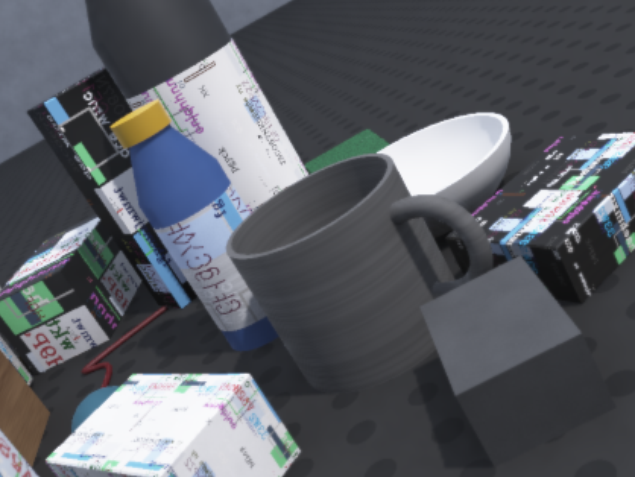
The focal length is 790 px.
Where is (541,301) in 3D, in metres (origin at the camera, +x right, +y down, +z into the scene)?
(0.082, 0.023, 0.287)

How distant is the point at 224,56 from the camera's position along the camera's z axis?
472 mm

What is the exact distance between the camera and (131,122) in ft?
1.37

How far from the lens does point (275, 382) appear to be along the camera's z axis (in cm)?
41.0

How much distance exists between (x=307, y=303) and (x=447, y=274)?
73mm

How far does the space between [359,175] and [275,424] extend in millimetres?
136

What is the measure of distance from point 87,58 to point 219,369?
2.44m

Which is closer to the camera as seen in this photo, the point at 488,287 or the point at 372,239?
the point at 488,287

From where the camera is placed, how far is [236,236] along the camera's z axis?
1.274 ft

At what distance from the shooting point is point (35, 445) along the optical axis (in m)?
0.49

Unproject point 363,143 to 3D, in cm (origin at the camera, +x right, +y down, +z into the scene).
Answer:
(3.6, -7.3, 60.1)

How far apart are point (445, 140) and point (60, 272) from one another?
28.9 cm

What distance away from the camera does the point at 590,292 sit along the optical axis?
333mm

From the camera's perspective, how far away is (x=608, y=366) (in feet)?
0.95

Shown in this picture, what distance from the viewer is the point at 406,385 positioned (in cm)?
34.7
